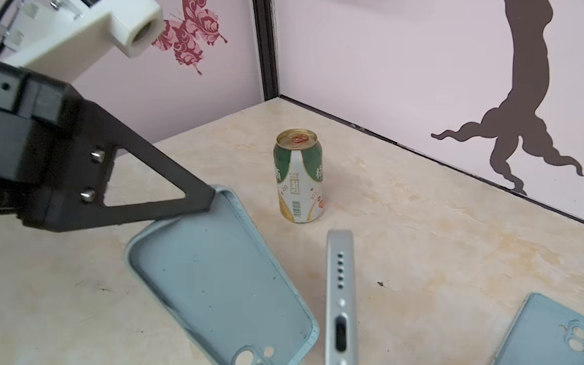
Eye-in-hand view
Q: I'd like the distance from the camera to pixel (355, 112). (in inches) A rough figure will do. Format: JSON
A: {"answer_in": 30}
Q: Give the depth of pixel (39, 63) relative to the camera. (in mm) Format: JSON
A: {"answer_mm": 208}
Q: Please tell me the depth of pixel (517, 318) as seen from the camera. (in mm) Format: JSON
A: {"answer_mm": 335}
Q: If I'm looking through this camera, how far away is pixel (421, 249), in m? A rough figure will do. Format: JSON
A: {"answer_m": 0.44}
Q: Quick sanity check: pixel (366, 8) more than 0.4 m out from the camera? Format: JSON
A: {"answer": true}
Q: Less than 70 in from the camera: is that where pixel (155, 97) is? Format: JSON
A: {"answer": true}
